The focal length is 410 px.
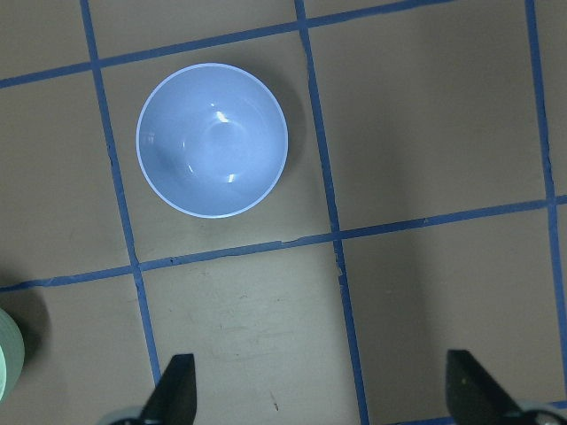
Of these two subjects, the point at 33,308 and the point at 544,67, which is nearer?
the point at 544,67

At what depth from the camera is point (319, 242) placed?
18.74 inches

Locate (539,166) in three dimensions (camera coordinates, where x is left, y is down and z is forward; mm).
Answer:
(-281, -53, 455)

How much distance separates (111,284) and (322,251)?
0.256 m

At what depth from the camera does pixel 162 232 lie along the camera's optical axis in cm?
48.5

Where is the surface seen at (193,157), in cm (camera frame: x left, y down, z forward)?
(10.3, -6.4, 46.1)

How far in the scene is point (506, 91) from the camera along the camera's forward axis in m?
0.449

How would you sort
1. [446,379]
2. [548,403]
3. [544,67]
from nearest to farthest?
[446,379], [544,67], [548,403]

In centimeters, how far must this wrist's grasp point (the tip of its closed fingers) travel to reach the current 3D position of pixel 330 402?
37.6

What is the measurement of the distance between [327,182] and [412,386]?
262 millimetres

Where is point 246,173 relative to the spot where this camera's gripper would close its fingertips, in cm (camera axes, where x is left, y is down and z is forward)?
(5.6, -10.2, 29.4)

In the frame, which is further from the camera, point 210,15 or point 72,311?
point 72,311

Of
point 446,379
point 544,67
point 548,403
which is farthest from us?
point 548,403

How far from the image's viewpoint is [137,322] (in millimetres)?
497

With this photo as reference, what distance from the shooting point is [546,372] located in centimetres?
47.6

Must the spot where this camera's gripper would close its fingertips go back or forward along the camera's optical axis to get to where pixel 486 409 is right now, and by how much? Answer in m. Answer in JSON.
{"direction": "back", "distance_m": 0.046}

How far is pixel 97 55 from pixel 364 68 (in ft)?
0.997

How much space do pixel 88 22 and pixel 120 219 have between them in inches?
8.93

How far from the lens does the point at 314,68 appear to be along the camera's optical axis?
0.458 metres

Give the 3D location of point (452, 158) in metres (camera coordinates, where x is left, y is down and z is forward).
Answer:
(-0.186, -0.062, 0.459)

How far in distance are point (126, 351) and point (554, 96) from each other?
0.573 metres

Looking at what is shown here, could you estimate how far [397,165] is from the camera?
46.3 cm

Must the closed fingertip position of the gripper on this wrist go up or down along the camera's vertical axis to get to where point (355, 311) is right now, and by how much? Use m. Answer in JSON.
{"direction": "down", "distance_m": 0.056}

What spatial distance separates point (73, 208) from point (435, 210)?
0.421 meters

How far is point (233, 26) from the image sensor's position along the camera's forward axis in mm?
457

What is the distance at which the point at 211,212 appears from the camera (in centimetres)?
41.0

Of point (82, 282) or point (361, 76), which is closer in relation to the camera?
point (361, 76)
